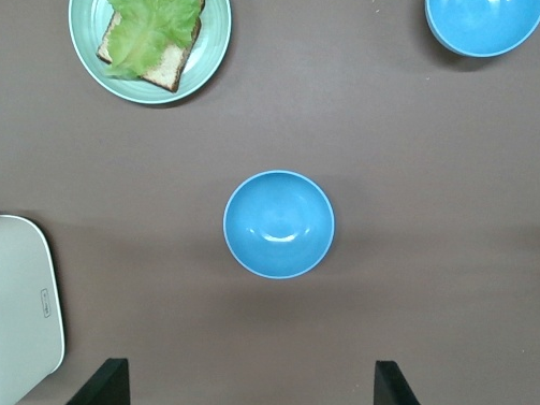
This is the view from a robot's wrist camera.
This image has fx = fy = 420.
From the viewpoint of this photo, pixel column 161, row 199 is 0.567 metres away.
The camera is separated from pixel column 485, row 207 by 0.541 metres.
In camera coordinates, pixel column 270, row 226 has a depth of 0.547 metres.
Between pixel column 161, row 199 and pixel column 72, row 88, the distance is 0.186 metres.
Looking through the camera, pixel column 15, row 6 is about 0.548 metres away.
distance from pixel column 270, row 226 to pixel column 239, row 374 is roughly 0.224 metres
